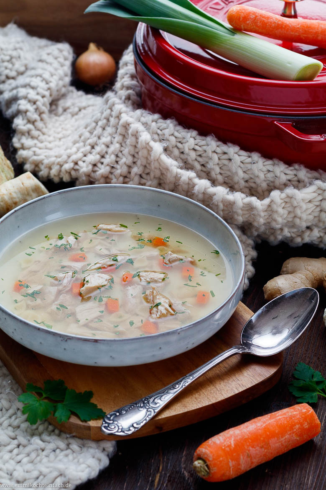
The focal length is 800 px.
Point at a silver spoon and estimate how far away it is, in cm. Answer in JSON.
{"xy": [251, 340], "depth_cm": 59.7}
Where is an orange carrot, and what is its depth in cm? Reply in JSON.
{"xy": [255, 442], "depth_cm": 53.5}
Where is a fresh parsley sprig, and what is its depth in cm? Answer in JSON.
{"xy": [58, 403], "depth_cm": 55.6}
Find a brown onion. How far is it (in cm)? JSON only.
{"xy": [95, 66], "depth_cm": 93.8}
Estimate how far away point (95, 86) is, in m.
0.954
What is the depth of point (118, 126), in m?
0.727
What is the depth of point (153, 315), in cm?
58.3
